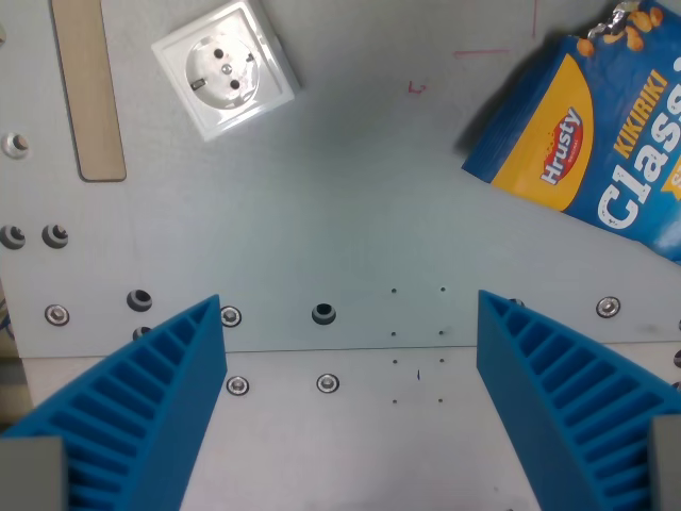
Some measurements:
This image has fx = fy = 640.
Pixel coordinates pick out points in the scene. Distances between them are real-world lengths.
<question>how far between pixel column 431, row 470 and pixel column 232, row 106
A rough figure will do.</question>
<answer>29 cm</answer>
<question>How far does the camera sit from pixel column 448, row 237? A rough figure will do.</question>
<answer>39 cm</answer>
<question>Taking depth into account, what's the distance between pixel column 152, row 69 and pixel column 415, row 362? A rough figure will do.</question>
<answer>24 cm</answer>
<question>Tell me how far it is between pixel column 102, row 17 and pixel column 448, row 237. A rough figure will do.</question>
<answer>23 cm</answer>
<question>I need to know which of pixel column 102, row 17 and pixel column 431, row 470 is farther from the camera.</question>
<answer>Pixel column 431, row 470</answer>
